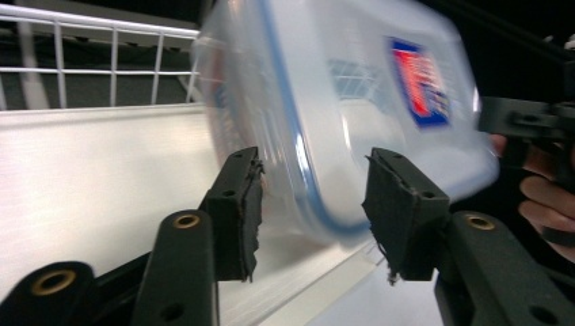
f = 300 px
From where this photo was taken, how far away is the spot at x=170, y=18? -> Looks like 1.551 m.
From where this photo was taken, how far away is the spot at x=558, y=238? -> Looks like 0.245 m.
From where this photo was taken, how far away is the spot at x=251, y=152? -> Looks like 0.109 m.
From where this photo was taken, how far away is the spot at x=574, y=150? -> Looks like 0.212 m.
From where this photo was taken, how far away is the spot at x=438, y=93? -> Looks like 0.249 m.
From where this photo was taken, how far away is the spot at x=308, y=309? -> Looks like 0.336 m.
